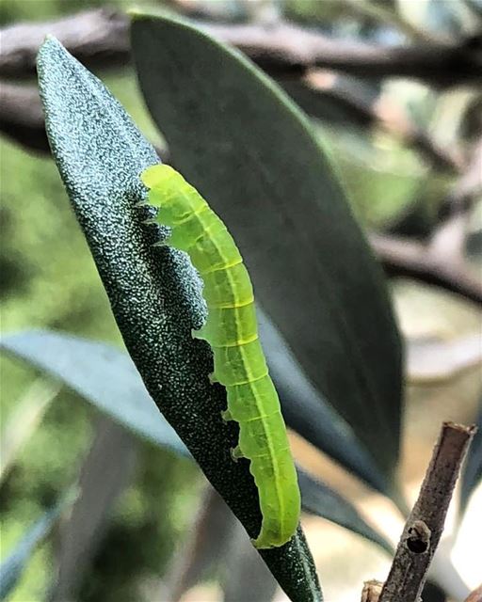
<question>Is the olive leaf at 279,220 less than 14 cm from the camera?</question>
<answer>Yes</answer>
